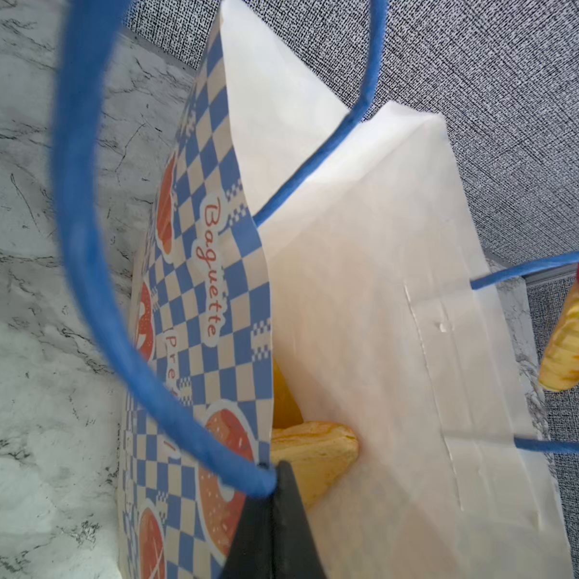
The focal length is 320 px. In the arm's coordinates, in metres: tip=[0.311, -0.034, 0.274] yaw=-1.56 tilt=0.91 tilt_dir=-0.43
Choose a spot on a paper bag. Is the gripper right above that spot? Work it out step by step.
Paper bag: pixel (387, 342)
Where the gripper would land: (261, 482)
Offset right in the picture ≈ 0.115 m
Offset up in the picture ≈ 0.056 m
Picture right, in the arm's axes = (cos(yaw), sin(yaw)) = (cos(-1.56), sin(-1.56)) = (0.011, -1.000)
Picture up, in the arm's axes = (-sin(yaw), cos(yaw)) = (1.000, 0.011)
Move = offset right × picture right + offset up × picture up = 0.115 × (0.011, -1.000) + 0.056 × (1.000, 0.011) = (0.057, -0.114) m
Target = tip + move = (0.311, -0.034) + (0.057, -0.114) = (0.368, -0.148) m
Length of the move = √(0.057² + (-0.114)²) = 0.127 m
Lined up (within 0.02 m)? 0.127 ≥ 0.02, so no
